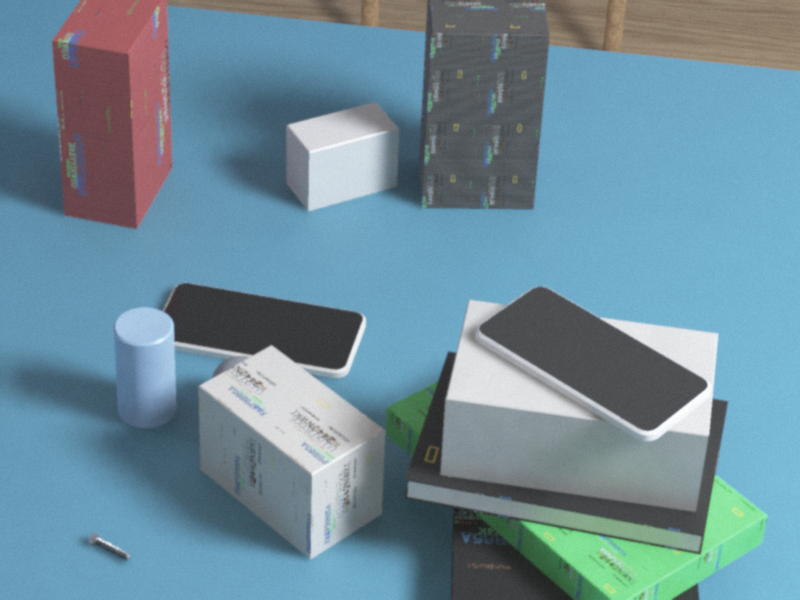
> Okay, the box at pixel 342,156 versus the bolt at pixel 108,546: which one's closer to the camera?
Looks like the bolt.
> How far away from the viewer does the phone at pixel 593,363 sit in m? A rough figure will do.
Its depth is about 1.4m.
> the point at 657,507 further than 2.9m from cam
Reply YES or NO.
NO
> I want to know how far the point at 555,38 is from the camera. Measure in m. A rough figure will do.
3.6m from the camera.
